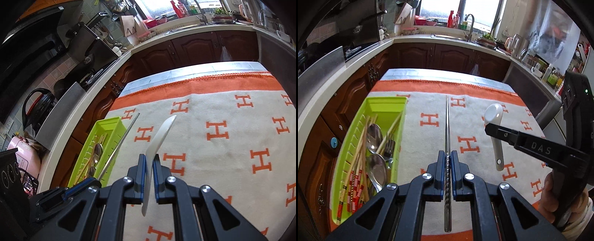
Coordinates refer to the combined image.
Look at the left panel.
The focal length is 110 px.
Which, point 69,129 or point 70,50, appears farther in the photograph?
point 70,50

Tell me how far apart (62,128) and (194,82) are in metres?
0.541

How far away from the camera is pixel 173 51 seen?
28.70 inches

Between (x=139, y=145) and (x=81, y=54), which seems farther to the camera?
(x=81, y=54)

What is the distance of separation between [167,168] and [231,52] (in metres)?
0.994

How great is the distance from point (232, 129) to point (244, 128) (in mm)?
30

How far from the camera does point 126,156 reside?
268mm

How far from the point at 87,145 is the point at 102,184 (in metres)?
0.143

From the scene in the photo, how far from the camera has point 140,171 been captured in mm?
90

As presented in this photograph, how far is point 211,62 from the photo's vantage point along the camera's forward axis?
0.699 metres

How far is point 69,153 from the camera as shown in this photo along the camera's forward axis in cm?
38.9

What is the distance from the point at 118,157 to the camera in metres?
0.279

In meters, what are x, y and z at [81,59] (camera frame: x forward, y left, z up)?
(0.848, 0.693, 0.701)

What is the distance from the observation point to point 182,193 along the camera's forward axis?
2.47 inches

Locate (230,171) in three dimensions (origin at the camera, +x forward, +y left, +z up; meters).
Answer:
(0.141, -0.137, -0.074)

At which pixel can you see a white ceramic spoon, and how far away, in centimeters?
(159, 137), 11.9 centimeters

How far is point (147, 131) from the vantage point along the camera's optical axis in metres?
0.286

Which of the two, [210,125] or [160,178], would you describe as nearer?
[160,178]
